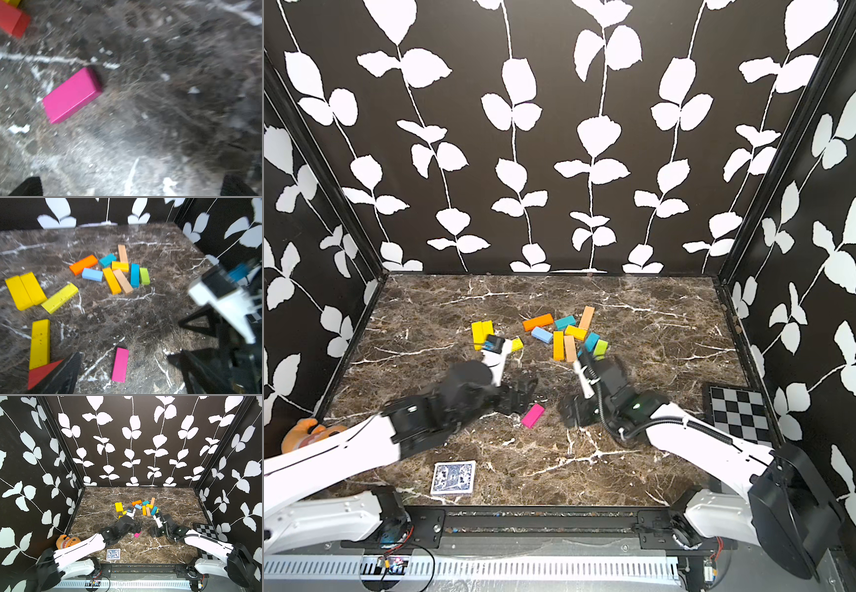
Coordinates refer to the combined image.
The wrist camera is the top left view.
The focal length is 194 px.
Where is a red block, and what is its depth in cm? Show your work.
Pixel: (7, 16)
Edges: (1, 28), (13, 6)
Size in the image = √((13 - 1)² + (28 - 6)²) = 25 px
Actual size ≈ 3.0 cm
Distance = focal length · actual size / size in the image = 194 · 3.0 / 25 = 23.3 cm
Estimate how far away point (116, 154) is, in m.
0.19
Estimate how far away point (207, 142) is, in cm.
16.7
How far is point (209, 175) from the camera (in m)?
0.16
